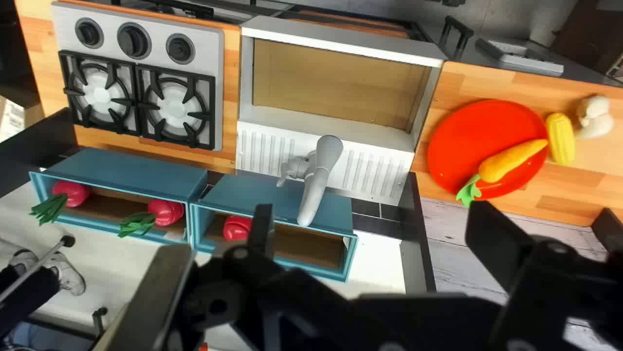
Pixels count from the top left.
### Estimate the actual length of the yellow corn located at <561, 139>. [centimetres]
8.8 centimetres.

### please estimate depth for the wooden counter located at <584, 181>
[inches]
24.5 inches.

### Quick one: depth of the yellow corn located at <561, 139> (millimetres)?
567 millimetres.

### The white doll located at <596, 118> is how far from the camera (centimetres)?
55.5 centimetres.

